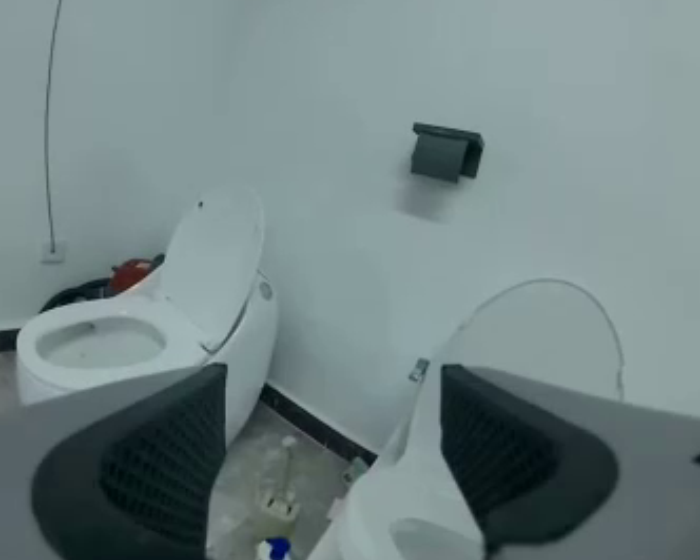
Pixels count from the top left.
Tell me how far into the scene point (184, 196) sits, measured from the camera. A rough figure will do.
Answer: ~1.26 m.
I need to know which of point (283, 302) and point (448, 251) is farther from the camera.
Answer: Point (283, 302).
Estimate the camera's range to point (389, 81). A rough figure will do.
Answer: ~0.85 m.
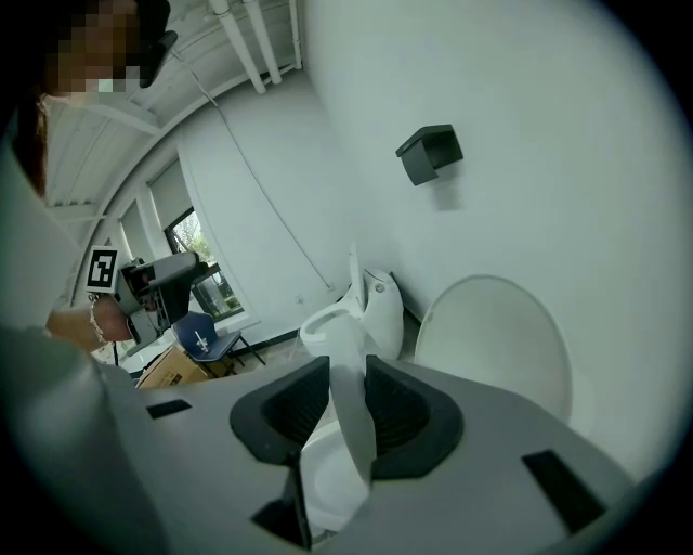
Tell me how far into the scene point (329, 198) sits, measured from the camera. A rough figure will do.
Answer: ~1.35 m.
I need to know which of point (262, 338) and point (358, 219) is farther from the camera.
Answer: Point (262, 338).
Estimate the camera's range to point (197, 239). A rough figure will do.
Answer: ~1.60 m.
